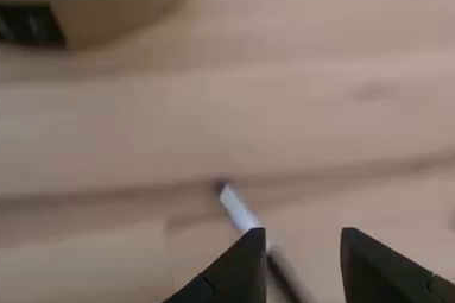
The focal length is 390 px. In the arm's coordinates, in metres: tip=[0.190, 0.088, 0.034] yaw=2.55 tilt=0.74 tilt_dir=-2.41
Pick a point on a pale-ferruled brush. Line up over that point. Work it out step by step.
Pale-ferruled brush: at (242, 215)
Spot straight below the gripper: (268, 271)
Gap right in the image ≈ -0.011 m
Gap up in the image ≈ 0.023 m
Image right, in the arm's axes = (cos(yaw), sin(yaw)) = (cos(2.55), sin(2.55)) = (-0.830, 0.558)
Image up, in the arm's axes = (-sin(yaw), cos(yaw)) = (-0.558, -0.830)
Move = gap right × image right + gap up × image up = -0.011 × (-0.830, 0.558) + 0.023 × (-0.558, -0.830) = (-0.004, -0.025) m
Target = tip + move = (0.190, 0.088) + (-0.004, -0.025) = (0.186, 0.063) m
Distance to move = √((-0.004)² + (-0.025)²) = 0.025 m
Lined up before moving (within 0.02 m)? 0.025 ≥ 0.02, so no
